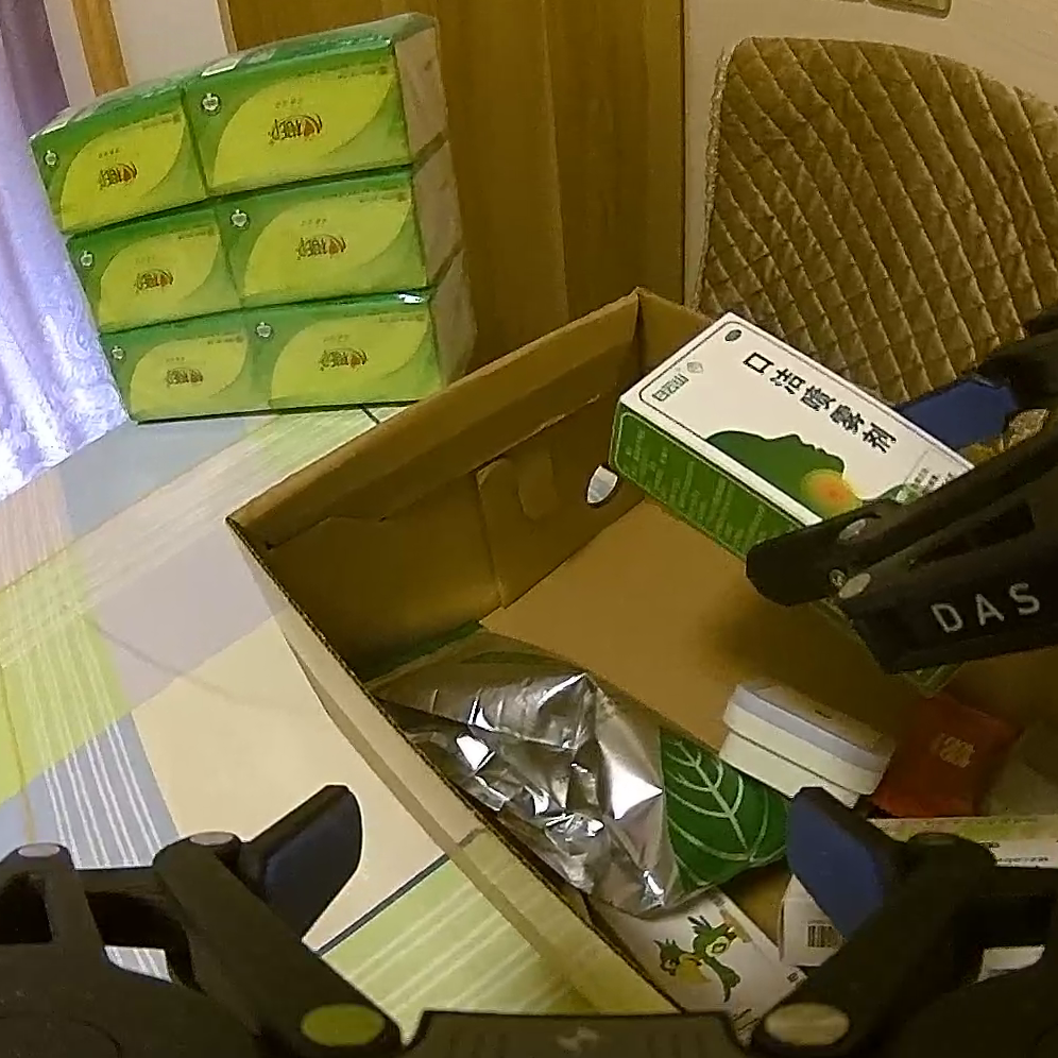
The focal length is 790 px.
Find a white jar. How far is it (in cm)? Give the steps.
Location: (807, 739)
Endpoints: (780, 792), (818, 711)
Apparent span = √((818 - 780)² + (792 - 711)²) = 89 px
Real span ≈ 3.2 cm
Distance from the camera = focal length × real span / apparent span = 790 × 3.2 / 89 = 28.4 cm
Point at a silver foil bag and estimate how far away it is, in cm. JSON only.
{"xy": [531, 768], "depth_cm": 28.7}
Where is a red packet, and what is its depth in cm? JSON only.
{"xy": [945, 757], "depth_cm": 29.3}
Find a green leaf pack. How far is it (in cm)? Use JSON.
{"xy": [722, 811], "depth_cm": 26.1}
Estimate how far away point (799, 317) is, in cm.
75.3
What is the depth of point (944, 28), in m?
0.508
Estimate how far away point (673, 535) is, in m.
0.418
